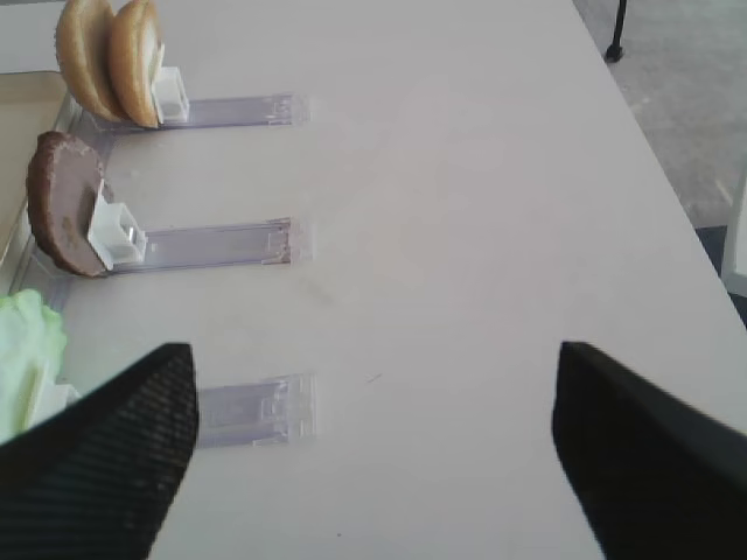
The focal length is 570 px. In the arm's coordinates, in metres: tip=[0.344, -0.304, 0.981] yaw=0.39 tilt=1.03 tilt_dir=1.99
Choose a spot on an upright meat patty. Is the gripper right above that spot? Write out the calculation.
Upright meat patty: pixel (64, 201)
Where the gripper would land: (387, 552)
Error right in the picture ≈ -0.172 m
Error up in the picture ≈ 0.159 m
Picture right, in the arm's axes = (cos(yaw), sin(yaw)) = (cos(0.39), sin(0.39)) = (0.925, 0.380)
Picture up, in the arm's axes = (-sin(yaw), cos(yaw)) = (-0.380, 0.925)
Move = error right × picture right + error up × picture up = -0.172 × (0.925, 0.380) + 0.159 × (-0.380, 0.925) = (-0.220, 0.082) m
Target = tip + move = (0.344, -0.304) + (-0.220, 0.082) = (0.124, -0.222) m
Distance to move = √((-0.220)² + 0.082²) = 0.235 m
Lined up (within 0.02 m)? 0.235 ≥ 0.02, so no
